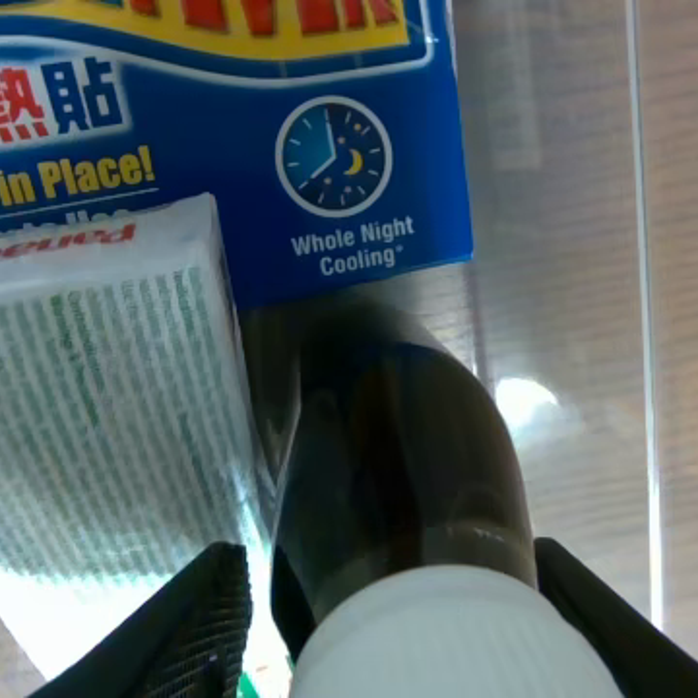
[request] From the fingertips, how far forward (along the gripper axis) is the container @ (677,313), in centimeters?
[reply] 8.7 cm
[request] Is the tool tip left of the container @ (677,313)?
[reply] yes
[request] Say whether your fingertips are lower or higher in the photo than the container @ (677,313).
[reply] lower
